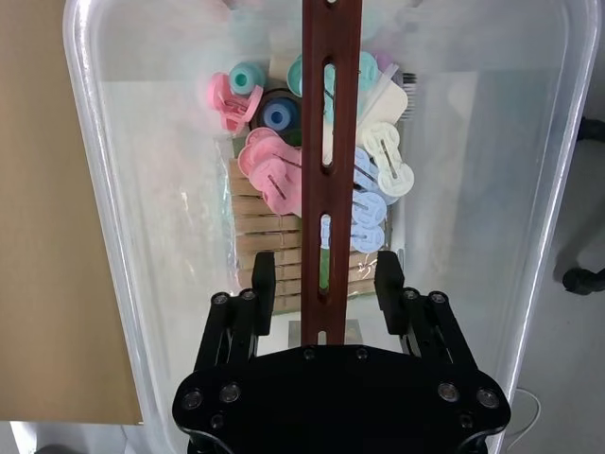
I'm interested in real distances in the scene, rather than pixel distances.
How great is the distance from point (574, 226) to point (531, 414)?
2.088 ft

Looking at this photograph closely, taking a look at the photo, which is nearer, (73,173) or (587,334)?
(73,173)

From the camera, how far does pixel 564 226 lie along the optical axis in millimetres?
939

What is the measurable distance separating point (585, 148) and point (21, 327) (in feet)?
3.65

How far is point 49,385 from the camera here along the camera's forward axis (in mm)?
445

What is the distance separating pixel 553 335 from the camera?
1.08m

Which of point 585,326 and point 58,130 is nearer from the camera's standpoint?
point 58,130

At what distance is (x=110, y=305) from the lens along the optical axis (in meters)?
0.41

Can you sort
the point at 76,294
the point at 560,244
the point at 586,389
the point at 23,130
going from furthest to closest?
the point at 586,389
the point at 560,244
the point at 76,294
the point at 23,130

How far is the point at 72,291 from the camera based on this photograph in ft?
1.31

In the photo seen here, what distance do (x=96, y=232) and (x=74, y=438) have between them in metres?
0.42

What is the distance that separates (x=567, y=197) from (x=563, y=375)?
0.62 meters

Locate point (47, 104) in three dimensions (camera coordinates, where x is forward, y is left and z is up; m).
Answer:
(0.330, 0.227, 0.111)

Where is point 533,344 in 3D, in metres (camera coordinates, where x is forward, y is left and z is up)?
(1.102, -0.700, -0.351)

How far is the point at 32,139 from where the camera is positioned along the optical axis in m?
0.34

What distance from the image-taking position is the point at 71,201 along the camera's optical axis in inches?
14.35

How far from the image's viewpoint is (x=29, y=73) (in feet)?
1.05
